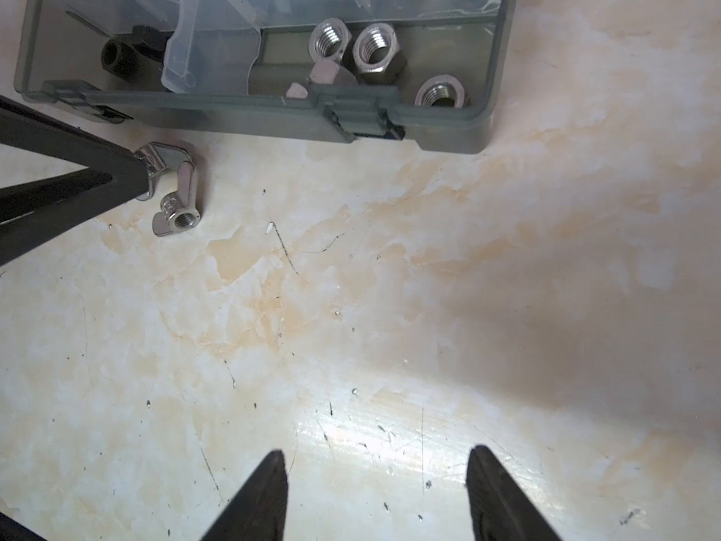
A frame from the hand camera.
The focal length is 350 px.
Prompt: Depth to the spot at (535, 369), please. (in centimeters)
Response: around 15.0 cm

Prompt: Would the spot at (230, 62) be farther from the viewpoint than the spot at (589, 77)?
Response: yes

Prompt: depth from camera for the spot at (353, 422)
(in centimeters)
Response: around 18.4 cm

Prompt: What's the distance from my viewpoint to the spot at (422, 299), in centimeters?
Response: around 17.3 cm

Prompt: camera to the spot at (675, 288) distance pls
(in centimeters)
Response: around 13.2 cm

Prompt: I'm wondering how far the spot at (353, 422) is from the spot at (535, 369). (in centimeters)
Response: around 9.5 cm

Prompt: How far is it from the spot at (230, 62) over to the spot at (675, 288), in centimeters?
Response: around 24.0 cm

